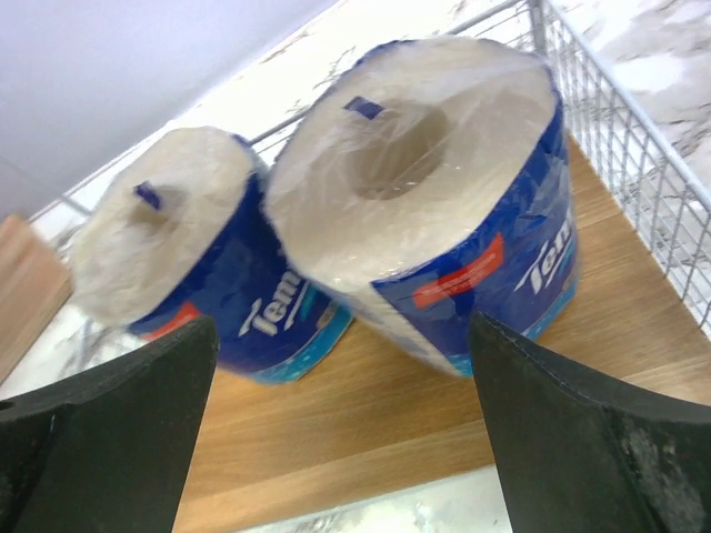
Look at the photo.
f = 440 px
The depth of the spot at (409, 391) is 22.5 cm.
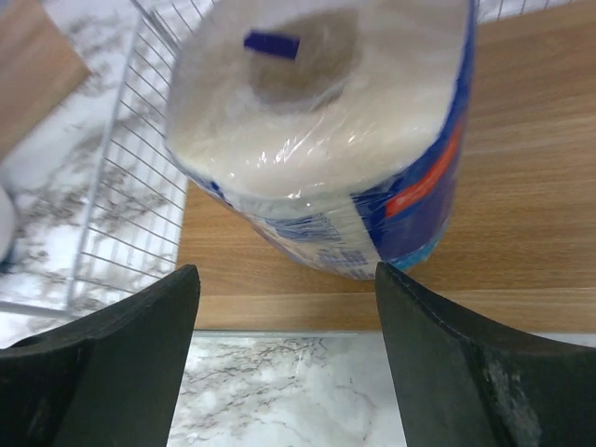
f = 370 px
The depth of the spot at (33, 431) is 6.1 cm.
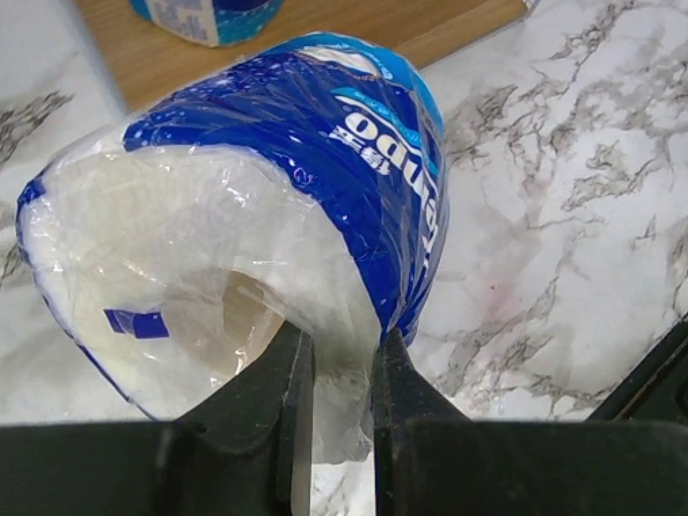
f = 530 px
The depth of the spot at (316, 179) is 11.2 cm.
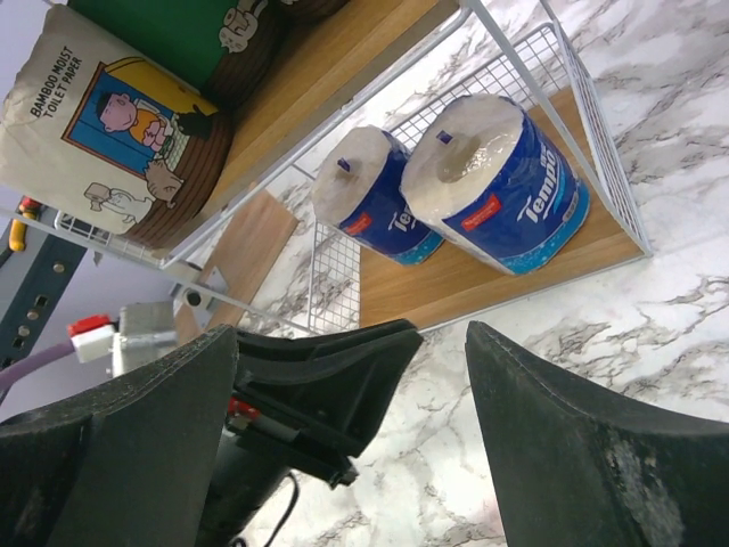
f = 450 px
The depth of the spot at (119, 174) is 26.4 cm.
